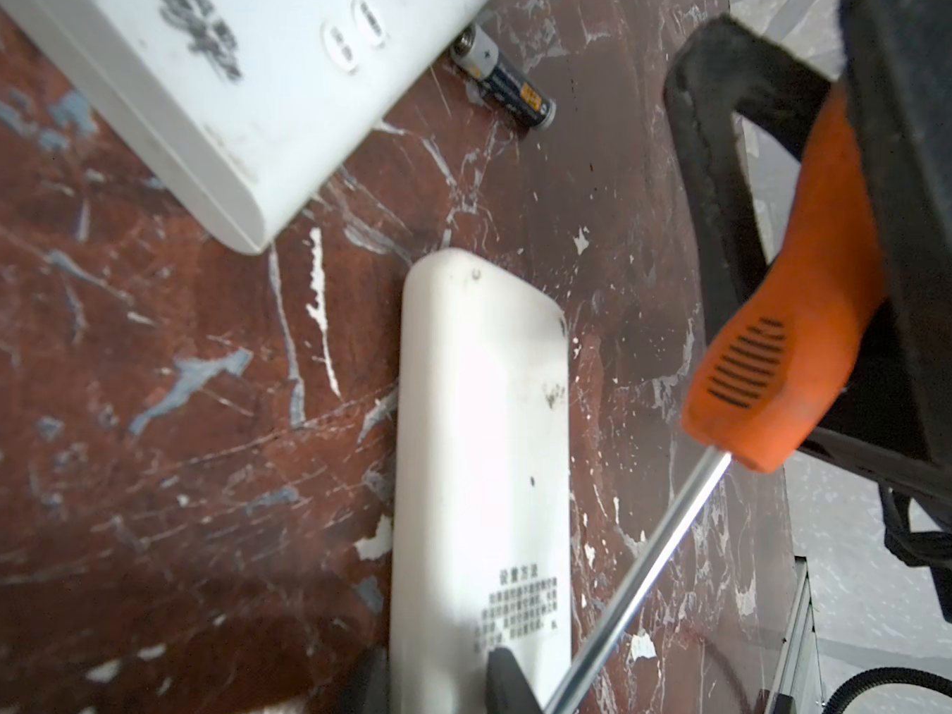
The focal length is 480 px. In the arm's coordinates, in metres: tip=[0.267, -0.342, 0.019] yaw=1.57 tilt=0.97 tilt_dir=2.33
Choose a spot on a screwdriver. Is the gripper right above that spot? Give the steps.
Screwdriver: pixel (785, 365)
Going straight down, the gripper lands at: (430, 680)
Offset right in the image ≈ 0.030 m
Offset up in the image ≈ 0.056 m
Image right, in the arm's axes = (cos(yaw), sin(yaw)) = (cos(1.57), sin(1.57)) = (0.001, 1.000)
Image up, in the arm's axes = (-sin(yaw), cos(yaw)) = (-1.000, 0.001)
Move = offset right × image right + offset up × image up = 0.030 × (0.001, 1.000) + 0.056 × (-1.000, 0.001) = (-0.056, 0.030) m
Goal = tip + move = (0.267, -0.342) + (-0.056, 0.030) = (0.211, -0.312) m
Distance to move = √((-0.056)² + 0.030²) = 0.064 m
Lined up (within 0.02 m)? 0.064 ≥ 0.02, so no
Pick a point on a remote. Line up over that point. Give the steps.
Remote: pixel (481, 460)
Going straight down, the gripper lands at: (430, 680)
Offset right in the image ≈ 0.008 m
Offset up in the image ≈ 0.041 m
Image right, in the arm's axes = (cos(yaw), sin(yaw)) = (cos(1.57), sin(1.57)) = (0.001, 1.000)
Image up, in the arm's axes = (-sin(yaw), cos(yaw)) = (-1.000, 0.001)
Move = offset right × image right + offset up × image up = 0.008 × (0.001, 1.000) + 0.041 × (-1.000, 0.001) = (-0.041, 0.008) m
Goal = tip + move = (0.267, -0.342) + (-0.041, 0.008) = (0.226, -0.334) m
Distance to move = √((-0.041)² + 0.008²) = 0.042 m
Already lined up (within 0.02 m)? 0.042 ≥ 0.02, so no
